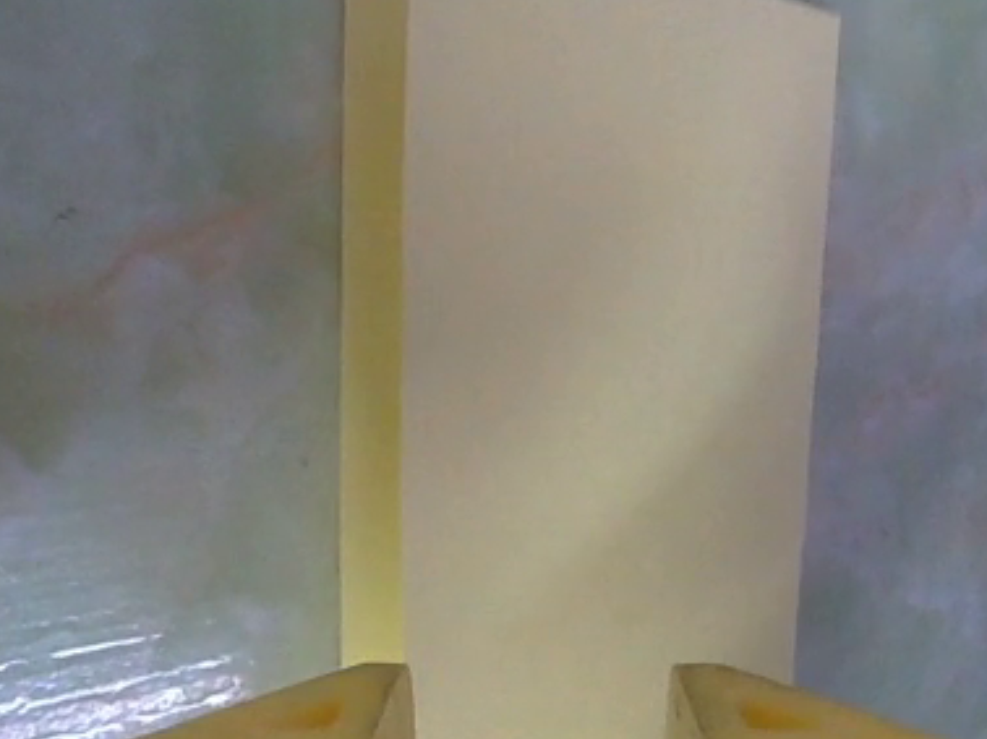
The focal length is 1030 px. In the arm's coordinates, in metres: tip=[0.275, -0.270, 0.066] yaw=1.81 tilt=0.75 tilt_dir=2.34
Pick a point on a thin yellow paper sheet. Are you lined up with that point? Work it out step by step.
Thin yellow paper sheet: at (617, 121)
Going straight down, the gripper lands at: (288, 503)
Gap right in the image ≈ 0.054 m
Gap up in the image ≈ 0.052 m
Image right, in the arm's axes = (cos(yaw), sin(yaw)) = (cos(1.81), sin(1.81)) = (-0.237, 0.972)
Image up, in the arm's axes = (-sin(yaw), cos(yaw)) = (-0.972, -0.237)
Move = gap right × image right + gap up × image up = 0.054 × (-0.237, 0.972) + 0.052 × (-0.972, -0.237) = (-0.063, 0.040) m
Goal = tip + move = (0.275, -0.270) + (-0.063, 0.040) = (0.212, -0.230) m
Distance to move = √((-0.063)² + 0.040²) = 0.075 m
Lined up (within 0.02 m)? 0.075 ≥ 0.02, so no
